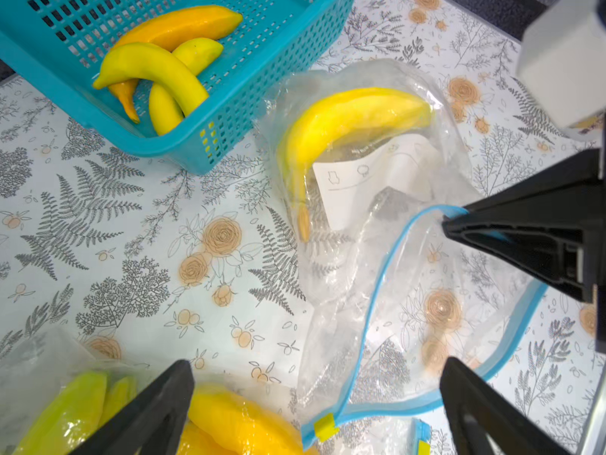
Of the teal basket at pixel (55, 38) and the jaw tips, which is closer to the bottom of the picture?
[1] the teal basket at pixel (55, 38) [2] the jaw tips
2
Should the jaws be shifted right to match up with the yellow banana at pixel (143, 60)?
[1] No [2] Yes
1
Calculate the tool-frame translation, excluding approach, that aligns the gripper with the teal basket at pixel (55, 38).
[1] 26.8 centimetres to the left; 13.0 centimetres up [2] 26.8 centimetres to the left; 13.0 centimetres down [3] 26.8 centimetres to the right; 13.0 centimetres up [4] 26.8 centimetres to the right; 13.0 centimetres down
1
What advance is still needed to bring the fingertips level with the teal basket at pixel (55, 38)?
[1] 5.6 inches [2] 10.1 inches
2
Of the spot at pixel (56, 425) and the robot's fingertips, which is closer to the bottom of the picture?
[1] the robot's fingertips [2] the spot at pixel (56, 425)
2
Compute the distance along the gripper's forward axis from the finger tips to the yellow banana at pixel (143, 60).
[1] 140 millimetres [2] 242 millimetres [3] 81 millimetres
2
